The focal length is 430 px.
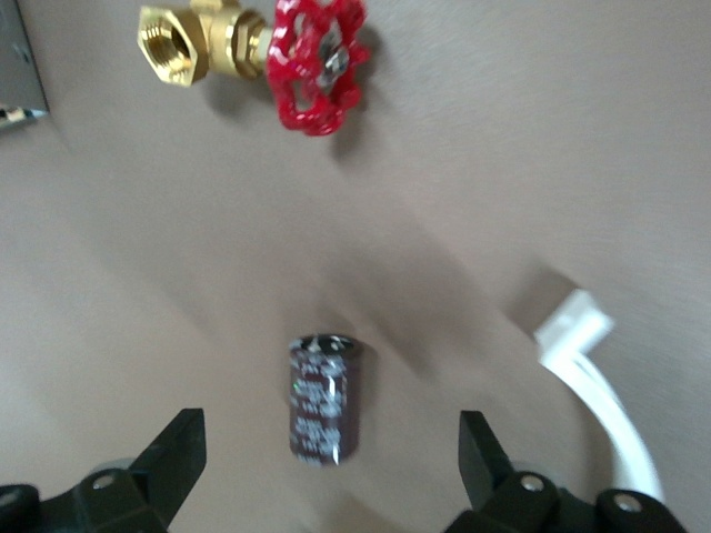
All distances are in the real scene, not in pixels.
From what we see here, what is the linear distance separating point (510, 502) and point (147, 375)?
19.2 centimetres

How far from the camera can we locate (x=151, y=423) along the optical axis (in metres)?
0.23

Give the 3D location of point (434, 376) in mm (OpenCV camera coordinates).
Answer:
(32, 45, 182)

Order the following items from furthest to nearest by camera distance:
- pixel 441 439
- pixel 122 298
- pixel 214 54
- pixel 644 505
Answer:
pixel 122 298 > pixel 441 439 > pixel 214 54 > pixel 644 505

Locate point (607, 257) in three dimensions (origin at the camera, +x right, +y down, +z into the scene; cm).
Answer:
(9.0, -0.5, 15.6)

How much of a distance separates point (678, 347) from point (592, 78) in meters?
0.10

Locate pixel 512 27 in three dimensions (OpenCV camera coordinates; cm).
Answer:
(5.3, -8.5, 14.8)

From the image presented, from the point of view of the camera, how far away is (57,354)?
0.776 feet

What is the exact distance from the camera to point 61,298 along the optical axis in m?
0.23

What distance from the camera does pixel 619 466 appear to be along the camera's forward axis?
15.8 cm

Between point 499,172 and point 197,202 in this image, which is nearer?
point 499,172

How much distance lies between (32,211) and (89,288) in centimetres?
4.9

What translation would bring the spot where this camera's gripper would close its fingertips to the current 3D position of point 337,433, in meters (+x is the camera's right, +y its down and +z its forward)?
(0.002, 0.001, 0.003)

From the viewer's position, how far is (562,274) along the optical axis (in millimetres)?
161

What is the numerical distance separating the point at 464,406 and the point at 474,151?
0.10m

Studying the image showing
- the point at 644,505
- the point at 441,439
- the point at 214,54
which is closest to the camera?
the point at 644,505

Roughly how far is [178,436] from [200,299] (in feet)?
0.28

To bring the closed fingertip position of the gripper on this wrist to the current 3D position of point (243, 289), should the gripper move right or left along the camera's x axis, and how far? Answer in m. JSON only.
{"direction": "left", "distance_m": 0.042}

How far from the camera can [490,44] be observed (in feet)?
0.50

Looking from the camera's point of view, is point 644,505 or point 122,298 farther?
point 122,298

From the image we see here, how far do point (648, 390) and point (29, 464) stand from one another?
1.099 ft

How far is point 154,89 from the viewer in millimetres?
188

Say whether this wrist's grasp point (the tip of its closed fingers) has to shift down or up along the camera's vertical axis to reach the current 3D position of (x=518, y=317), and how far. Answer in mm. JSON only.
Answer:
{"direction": "up", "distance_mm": 44}

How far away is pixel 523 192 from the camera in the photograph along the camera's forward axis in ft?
0.52

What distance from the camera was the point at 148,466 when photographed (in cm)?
11.5

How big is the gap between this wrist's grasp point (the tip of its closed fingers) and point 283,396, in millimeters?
47

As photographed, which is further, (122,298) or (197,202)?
(122,298)
